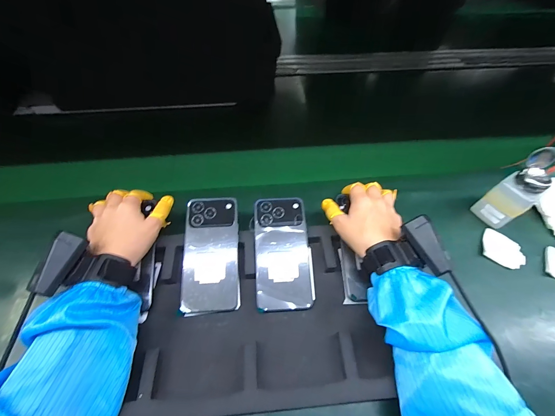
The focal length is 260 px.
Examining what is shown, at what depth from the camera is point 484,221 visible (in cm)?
43.6

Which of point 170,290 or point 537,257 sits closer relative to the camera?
point 170,290

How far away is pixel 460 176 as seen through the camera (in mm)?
504

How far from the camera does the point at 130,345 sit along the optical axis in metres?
0.282

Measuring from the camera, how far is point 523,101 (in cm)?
92.0

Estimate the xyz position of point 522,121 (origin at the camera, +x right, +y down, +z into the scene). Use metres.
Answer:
(0.890, -0.314, 0.931)

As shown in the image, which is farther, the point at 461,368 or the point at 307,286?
the point at 307,286

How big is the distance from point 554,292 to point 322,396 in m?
0.377

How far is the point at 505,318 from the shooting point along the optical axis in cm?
36.1

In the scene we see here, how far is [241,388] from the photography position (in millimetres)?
282

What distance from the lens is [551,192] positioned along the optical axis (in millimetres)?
453

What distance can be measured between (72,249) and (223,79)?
0.532 meters

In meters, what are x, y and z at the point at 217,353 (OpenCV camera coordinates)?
(-0.074, 0.180, 0.317)

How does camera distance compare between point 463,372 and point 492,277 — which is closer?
point 463,372

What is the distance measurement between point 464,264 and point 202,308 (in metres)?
0.401

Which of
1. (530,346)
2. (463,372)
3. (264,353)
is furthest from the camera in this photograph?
(530,346)

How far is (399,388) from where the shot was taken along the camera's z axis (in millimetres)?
276

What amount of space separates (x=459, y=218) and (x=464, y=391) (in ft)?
0.945

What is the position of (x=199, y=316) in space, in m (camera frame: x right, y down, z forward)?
(-0.104, 0.144, 0.341)

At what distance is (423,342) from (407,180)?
33.1cm

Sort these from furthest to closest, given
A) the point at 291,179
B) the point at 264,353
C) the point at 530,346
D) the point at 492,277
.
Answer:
the point at 291,179
the point at 492,277
the point at 530,346
the point at 264,353

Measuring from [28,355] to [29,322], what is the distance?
0.103ft

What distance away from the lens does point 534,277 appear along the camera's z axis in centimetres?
38.8
